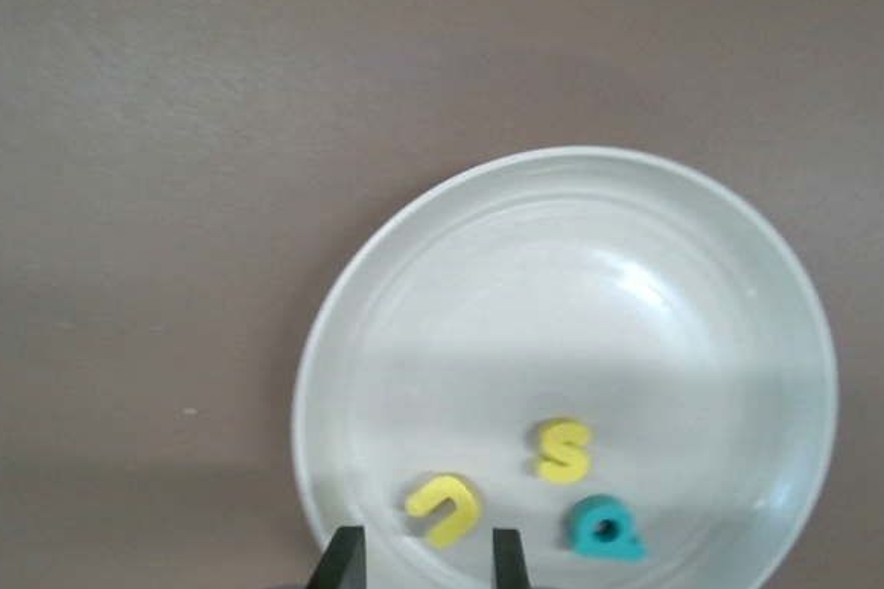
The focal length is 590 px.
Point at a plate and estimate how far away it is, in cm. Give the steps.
Position in the image: (595, 286)
Opposite edges: (293, 442), (832, 359)
Span in the image = sqrt((832 - 293)^2 + (442 - 359)^2) = 545 px
Physical span ≈ 19.7 cm
Depth = focal length * physical span / span in the image = 590 * 19.7 / 545 = 21.3 cm
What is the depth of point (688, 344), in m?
0.228
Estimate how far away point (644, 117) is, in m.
0.220
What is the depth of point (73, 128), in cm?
20.2
